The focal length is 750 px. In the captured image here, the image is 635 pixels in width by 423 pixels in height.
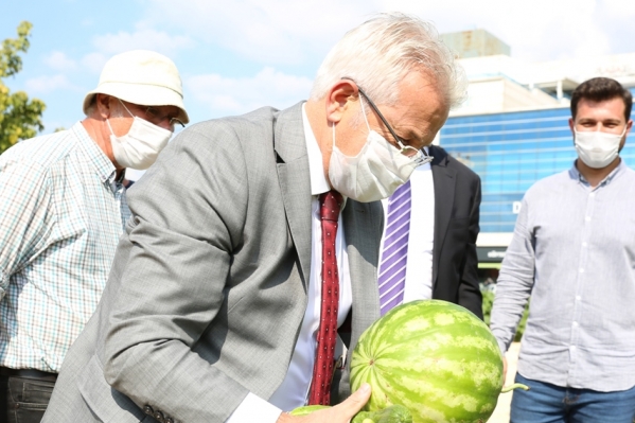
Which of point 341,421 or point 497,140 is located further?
point 497,140

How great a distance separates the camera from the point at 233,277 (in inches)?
75.4

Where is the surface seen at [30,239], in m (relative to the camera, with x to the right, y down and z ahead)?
(-1.05, 0.10, 2.82)

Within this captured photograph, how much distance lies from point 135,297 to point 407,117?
34.4 inches

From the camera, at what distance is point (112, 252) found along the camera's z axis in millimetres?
3028

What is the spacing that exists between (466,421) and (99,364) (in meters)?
0.95

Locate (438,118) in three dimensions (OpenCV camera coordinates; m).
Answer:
(0.34, -0.27, 2.12)

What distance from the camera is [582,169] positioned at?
4.08 metres

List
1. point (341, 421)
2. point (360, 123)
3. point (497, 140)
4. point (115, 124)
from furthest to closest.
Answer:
1. point (497, 140)
2. point (115, 124)
3. point (360, 123)
4. point (341, 421)

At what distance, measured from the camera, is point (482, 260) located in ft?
244

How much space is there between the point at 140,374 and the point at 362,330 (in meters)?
0.76

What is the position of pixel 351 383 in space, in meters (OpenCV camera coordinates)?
(0.09, 0.46, 1.99)

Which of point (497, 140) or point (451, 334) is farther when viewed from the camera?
point (497, 140)

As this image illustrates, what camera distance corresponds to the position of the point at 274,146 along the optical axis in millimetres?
2023

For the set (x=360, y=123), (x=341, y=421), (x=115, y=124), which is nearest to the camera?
(x=341, y=421)

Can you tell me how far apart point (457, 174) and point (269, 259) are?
2442 mm

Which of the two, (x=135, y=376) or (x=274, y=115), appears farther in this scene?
(x=274, y=115)

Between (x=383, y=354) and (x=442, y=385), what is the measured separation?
0.18 m

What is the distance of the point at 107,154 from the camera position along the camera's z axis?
329 cm

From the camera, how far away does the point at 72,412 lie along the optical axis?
6.53ft

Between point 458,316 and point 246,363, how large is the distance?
0.57m

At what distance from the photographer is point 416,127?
6.87ft

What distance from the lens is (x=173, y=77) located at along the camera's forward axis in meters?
3.38
